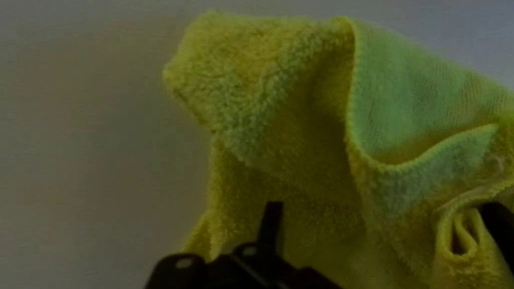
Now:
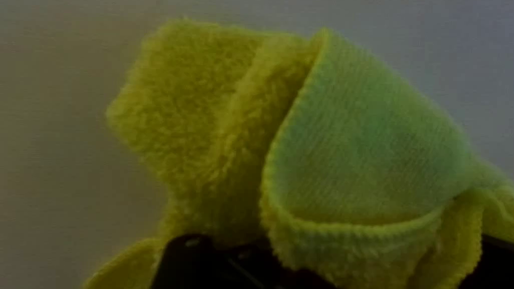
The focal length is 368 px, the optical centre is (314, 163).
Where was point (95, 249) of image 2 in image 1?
[161, 219]
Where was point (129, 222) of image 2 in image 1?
[185, 193]
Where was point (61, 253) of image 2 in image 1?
[135, 226]
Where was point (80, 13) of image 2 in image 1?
[120, 28]
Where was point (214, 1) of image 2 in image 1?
[228, 1]
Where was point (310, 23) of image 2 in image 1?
[309, 7]
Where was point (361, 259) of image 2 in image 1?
[378, 190]
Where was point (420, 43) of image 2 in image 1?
[402, 10]
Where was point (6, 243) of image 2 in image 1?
[90, 224]
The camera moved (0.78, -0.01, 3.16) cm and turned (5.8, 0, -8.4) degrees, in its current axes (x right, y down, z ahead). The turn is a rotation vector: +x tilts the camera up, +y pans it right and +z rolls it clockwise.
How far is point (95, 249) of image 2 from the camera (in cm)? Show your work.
Match in image 1: (161, 219)
Lens distortion: small
Without the rotation = (161, 219) rotated by (-5.8, 0, 8.4) degrees = (149, 234)
Disparity in x = 149 − 95 = 54 px
Pixels from centre = 149 − 314 = -165 px
Depth = (focal length × move right − pixels from centre × move ahead) / disparity = (368 × 0.78 − (-165) × 3.16) / 54 = (287.04 − (-521.4)) / 54 = 808.44 / 54 = 15.0 cm
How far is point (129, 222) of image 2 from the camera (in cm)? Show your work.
Match in image 1: (185, 193)
Lens distortion: small
Without the rotation = (185, 193) rotated by (-5.8, 0, 8.4) degrees = (178, 211)
Disparity in x = 178 − 129 = 49 px
Pixels from centre = 178 − 314 = -136 px
Depth = (focal length × move right − pixels from centre × move ahead) / disparity = (368 × 0.78 − (-136) × 3.16) / 49 = (287.04 − (-429.76)) / 49 = 716.8 / 49 = 14.6 cm
